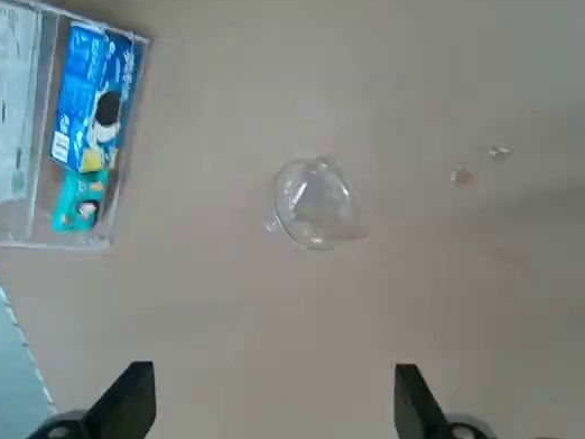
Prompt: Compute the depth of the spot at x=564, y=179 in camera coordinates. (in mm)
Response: I'd say 459 millimetres.

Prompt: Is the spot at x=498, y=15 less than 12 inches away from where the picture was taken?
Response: nope

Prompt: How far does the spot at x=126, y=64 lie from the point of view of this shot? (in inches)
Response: Maybe 22.1 inches.

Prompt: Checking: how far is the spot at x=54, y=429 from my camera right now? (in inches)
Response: Approximately 3.8 inches.

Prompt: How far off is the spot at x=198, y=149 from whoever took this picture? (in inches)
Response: The depth is 23.1 inches.

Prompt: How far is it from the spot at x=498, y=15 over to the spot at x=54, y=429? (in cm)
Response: Just about 51.3 centimetres.

